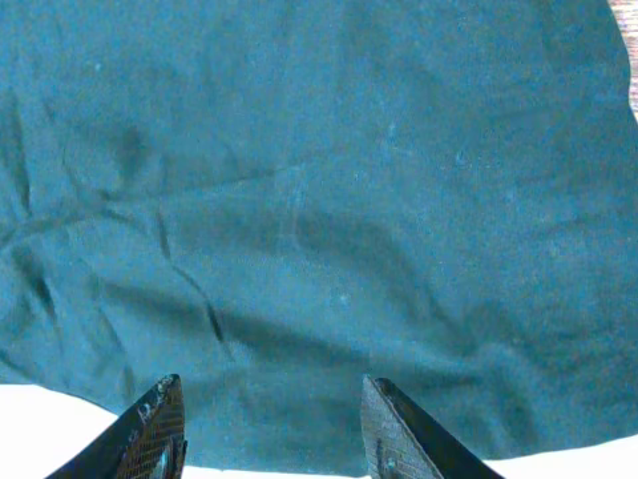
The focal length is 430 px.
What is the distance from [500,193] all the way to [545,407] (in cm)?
9.4

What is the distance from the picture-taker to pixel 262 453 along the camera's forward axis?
0.22 meters

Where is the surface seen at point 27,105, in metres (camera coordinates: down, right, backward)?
(-0.073, -0.160, -0.222)

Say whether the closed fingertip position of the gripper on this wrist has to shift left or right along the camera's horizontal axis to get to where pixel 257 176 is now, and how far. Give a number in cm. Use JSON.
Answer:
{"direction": "left", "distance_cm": 2.2}

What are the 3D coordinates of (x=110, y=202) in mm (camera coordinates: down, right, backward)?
(-19, -110, -219)

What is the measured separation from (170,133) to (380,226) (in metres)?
0.11

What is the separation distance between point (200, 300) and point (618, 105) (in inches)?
7.91

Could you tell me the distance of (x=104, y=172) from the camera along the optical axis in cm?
21.8

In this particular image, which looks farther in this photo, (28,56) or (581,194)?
(28,56)

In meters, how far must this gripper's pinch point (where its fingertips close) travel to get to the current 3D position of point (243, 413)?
0.14

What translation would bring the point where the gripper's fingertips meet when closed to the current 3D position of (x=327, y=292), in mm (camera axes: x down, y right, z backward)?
(-10, 12, -110)

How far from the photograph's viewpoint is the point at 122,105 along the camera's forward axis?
0.699 ft

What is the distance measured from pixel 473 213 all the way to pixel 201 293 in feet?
0.44

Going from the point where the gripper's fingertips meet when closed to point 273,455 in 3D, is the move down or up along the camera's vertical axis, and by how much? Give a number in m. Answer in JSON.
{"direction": "down", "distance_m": 0.075}

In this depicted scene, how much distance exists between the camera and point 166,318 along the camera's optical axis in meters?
0.22

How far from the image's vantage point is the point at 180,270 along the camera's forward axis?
21.6 centimetres

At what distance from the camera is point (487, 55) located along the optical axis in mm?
185

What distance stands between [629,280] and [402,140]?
10.8cm

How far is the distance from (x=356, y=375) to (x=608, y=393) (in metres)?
0.10

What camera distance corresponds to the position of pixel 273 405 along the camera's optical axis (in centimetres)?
21.3

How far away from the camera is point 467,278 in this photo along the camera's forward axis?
7.66 inches

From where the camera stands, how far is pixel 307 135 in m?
0.20

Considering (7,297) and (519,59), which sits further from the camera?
(7,297)

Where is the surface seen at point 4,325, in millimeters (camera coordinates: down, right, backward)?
(50, -184, -236)

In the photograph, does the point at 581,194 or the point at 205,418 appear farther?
the point at 205,418
